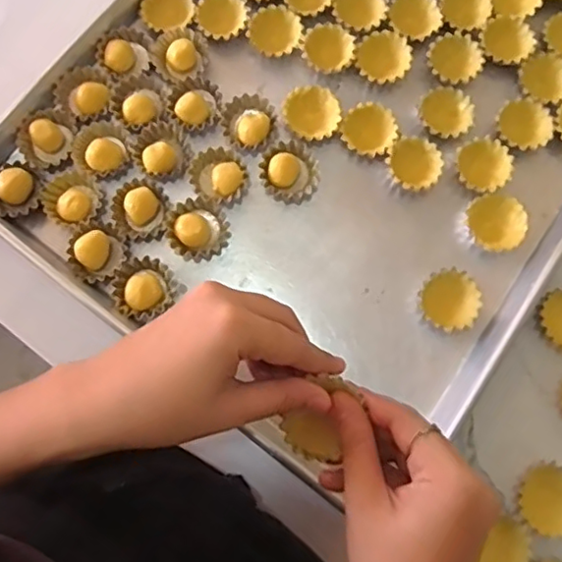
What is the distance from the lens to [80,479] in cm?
29.7

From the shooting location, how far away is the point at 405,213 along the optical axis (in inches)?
18.69

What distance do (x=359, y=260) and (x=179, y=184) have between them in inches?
5.96

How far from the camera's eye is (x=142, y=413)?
0.273 m

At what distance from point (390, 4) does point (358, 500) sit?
1.249ft

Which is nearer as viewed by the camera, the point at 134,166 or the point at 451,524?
the point at 451,524

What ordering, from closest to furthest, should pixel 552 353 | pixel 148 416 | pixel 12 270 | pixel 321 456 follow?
pixel 148 416 < pixel 321 456 < pixel 552 353 < pixel 12 270

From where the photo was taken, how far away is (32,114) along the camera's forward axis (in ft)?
1.520

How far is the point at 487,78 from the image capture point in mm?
477

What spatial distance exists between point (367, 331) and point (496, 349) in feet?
0.293

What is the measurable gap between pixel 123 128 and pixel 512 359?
13.62 inches

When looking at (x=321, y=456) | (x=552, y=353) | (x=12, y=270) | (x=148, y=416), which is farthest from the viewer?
(x=12, y=270)

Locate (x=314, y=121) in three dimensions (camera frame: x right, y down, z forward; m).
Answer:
(0.027, -0.130, 0.473)

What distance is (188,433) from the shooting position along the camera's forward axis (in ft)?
0.928

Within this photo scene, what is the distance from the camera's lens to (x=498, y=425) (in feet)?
1.495

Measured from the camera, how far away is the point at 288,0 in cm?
47.9

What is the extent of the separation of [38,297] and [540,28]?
499 mm

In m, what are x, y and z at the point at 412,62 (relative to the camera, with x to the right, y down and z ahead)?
(0.107, -0.180, 0.474)

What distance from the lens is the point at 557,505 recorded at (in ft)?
1.402

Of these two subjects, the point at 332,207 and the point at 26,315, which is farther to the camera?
the point at 26,315

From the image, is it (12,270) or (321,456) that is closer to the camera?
(321,456)

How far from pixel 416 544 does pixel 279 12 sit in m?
0.394

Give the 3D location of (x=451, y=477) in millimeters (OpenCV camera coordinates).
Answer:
(76, 86, 288)
